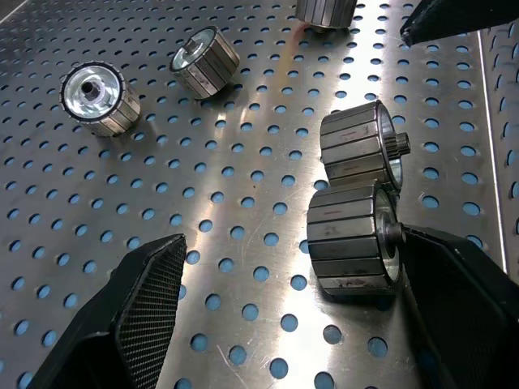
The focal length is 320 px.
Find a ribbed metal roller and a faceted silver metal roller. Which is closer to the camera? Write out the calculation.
Ribbed metal roller: at (353, 228), depth ~ 10.0 cm
Faceted silver metal roller: at (206, 62), depth ~ 17.8 cm
Depths: 10.0 < 17.8
Answer: ribbed metal roller
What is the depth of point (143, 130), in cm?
19.8
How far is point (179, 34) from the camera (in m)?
0.247
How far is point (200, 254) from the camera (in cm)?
14.5
